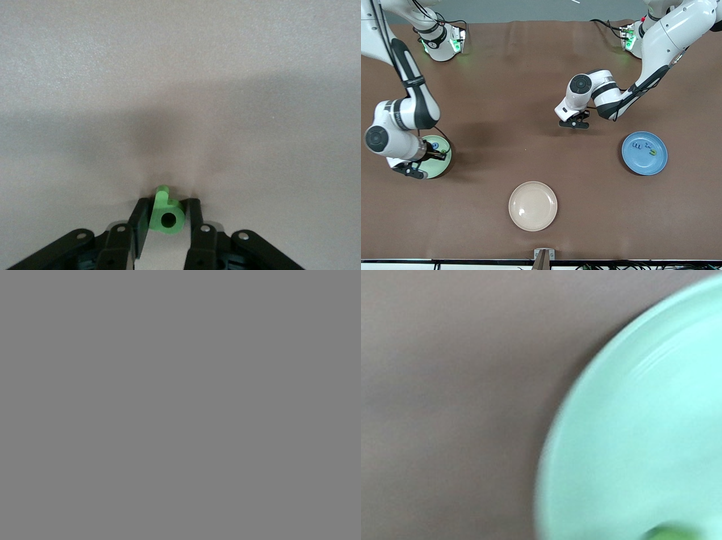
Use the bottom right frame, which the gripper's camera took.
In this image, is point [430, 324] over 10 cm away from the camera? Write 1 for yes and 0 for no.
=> 1
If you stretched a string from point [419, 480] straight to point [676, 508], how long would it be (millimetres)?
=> around 120 mm
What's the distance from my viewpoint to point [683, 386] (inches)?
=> around 8.4 in
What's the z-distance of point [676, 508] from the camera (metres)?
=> around 0.227 m
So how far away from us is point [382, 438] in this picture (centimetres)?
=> around 24.3 cm
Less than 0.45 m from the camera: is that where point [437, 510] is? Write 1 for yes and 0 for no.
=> 1
